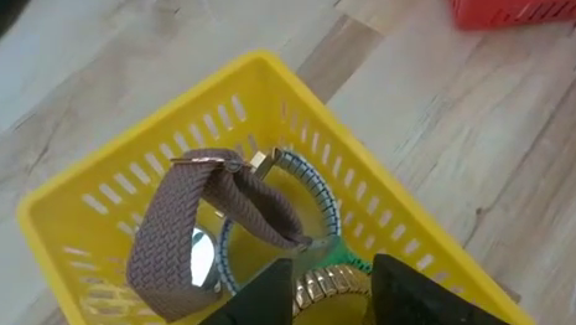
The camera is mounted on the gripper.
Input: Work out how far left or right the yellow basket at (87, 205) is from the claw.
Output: Probably 9.4cm to the left.
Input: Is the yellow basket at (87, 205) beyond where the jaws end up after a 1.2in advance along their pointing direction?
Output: yes
